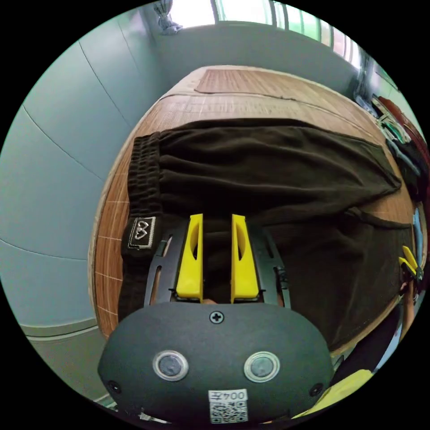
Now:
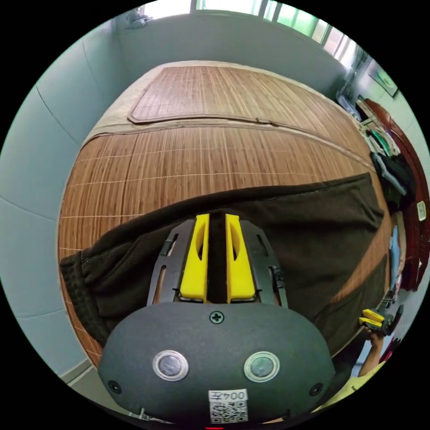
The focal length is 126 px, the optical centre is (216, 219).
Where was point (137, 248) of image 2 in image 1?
[212, 128]
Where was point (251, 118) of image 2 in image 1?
[278, 95]
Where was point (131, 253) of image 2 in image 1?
[207, 129]
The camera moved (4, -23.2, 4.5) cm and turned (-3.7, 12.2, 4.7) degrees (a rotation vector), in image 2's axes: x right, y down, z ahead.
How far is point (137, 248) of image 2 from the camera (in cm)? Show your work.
In image 1: (212, 128)
Lens distortion: too large to triangulate
Estimated depth ≈ 14.9 cm
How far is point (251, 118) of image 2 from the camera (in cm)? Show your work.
In image 1: (278, 95)
Lens distortion: too large to triangulate
Estimated depth ≈ 25.5 cm
